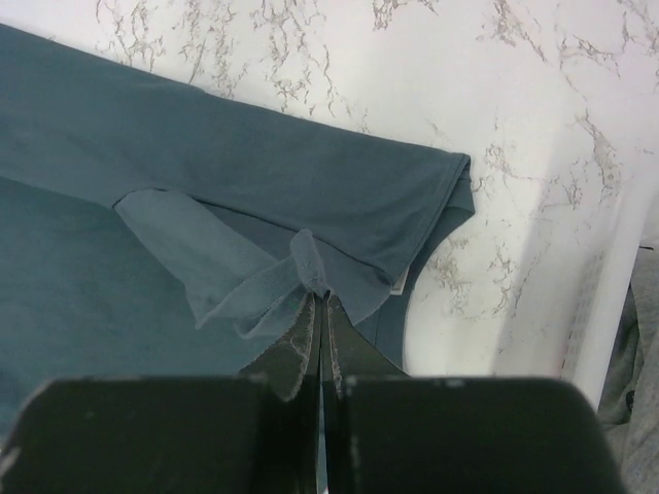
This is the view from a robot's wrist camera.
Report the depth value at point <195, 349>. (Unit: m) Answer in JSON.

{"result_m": 0.321}

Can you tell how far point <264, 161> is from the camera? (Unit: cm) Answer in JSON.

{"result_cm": 34.2}

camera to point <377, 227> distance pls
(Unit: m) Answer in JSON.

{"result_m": 0.323}

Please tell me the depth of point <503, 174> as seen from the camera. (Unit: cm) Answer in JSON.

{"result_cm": 32.2}

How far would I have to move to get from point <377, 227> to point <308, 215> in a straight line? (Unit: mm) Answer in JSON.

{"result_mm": 57}

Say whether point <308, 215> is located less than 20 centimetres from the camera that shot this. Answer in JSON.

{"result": false}

